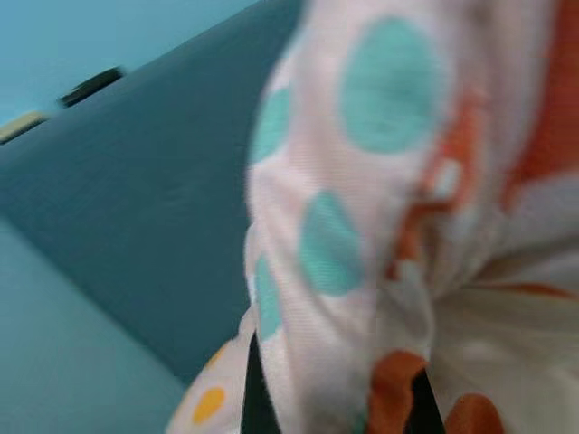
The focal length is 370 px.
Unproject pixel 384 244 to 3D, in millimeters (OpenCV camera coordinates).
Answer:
(16, 5, 62)

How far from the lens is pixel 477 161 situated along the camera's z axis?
6.6cm

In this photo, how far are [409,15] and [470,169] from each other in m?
0.029

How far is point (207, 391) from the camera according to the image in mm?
118

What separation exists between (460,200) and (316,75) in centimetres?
3.5

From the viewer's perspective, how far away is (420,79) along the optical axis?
6.4 cm

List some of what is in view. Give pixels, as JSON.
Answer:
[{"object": "gathered folds", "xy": [425, 272]}]

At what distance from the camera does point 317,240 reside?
63 millimetres

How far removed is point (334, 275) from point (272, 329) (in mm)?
16

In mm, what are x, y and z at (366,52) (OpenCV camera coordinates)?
(14, -28, 64)

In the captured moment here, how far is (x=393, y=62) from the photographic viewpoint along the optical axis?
6.4 centimetres

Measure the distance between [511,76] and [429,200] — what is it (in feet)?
0.094

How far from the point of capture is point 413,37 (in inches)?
2.48

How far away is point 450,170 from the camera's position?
6.4 centimetres

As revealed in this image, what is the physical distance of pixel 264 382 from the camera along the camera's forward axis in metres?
0.065
